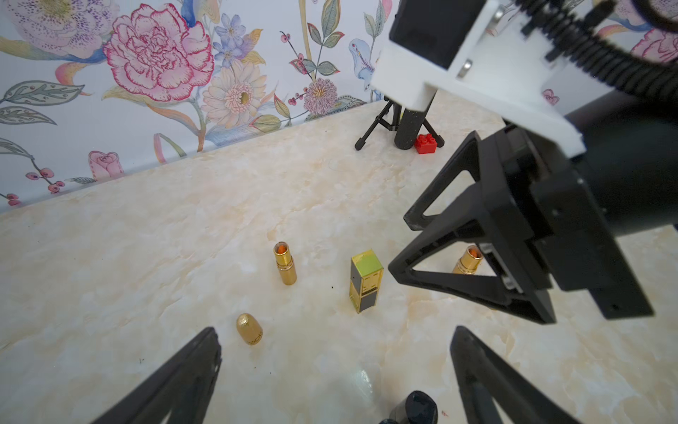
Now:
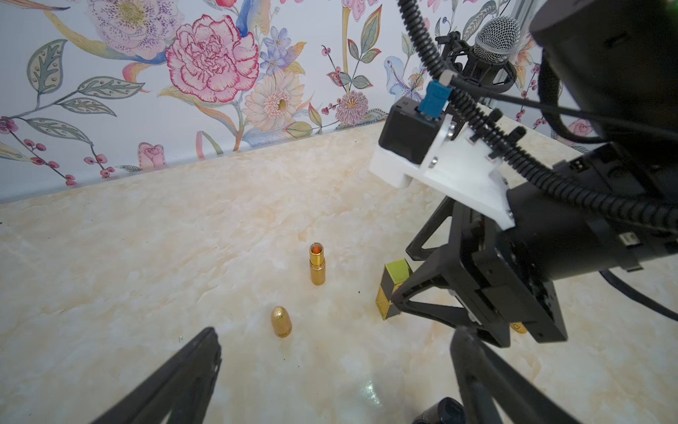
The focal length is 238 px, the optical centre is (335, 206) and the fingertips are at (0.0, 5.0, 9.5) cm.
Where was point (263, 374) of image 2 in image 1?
[233, 386]
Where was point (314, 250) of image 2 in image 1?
[279, 250]
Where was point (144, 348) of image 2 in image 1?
[100, 376]
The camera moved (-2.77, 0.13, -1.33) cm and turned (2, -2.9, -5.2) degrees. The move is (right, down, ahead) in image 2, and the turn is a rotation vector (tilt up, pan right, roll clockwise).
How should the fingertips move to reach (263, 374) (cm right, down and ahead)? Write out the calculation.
Same point in image 1: (233, 386)
Lens distortion: small
Corrected for the turn = (233, 386) rotated by (-2, 2.9, 5.2) degrees = (228, 386)
Disparity in x = 228 − 263 = -35 px
Pixels from centre = 228 − 335 = -107 px
Depth = (focal length × move right − pixels from centre × move ahead) ÷ disparity = (238 × (-2.77) − (-107) × (-1.33)) ÷ (-35) = (-659.26 − 142.31) ÷ (-35) = -801.57 ÷ (-35) = 22.9 cm
Right of the camera ≈ -6.9 cm
Down from the camera ≈ 15.2 cm
Offset = (right, down, depth) − fingertips = (-6.9, 15.2, 22.9) − (0.0, 5.0, 9.5) = (-6.9, 10.2, 13.4) cm
Would closing now pinch that exact spot? no
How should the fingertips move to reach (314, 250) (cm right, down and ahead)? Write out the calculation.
Same point in image 1: (279, 250)
Lens distortion: small
Corrected for the turn = (279, 250) rotated by (-2, 2.9, 5.2) degrees = (287, 253)
Disparity in x = 287 − 314 = -27 px
Pixels from centre = 287 − 335 = -48 px
Depth = (focal length × move right − pixels from centre × move ahead) ÷ disparity = (238 × (-2.77) − (-48) × (-1.33)) ÷ (-27) = (-659.26 − 63.84) ÷ (-27) = -723.1 ÷ (-27) = 26.8 cm
Right of the camera ≈ -2.4 cm
Down from the camera ≈ 4.6 cm
Offset = (right, down, depth) − fingertips = (-2.4, 4.6, 26.8) − (0.0, 5.0, 9.5) = (-2.4, -0.4, 17.3) cm
Would closing now pinch that exact spot? no
